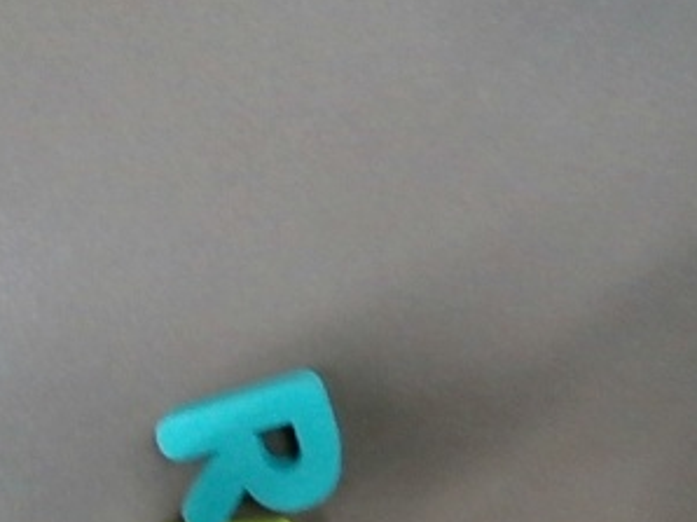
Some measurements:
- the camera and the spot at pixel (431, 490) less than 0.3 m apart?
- yes
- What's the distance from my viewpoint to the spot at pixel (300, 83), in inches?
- around 6.9 in
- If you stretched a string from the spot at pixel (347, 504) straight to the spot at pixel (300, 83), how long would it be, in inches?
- around 3.4 in
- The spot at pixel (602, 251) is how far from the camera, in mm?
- around 179 mm
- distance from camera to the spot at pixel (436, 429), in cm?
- around 18.4 cm
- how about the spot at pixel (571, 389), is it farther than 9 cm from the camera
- yes
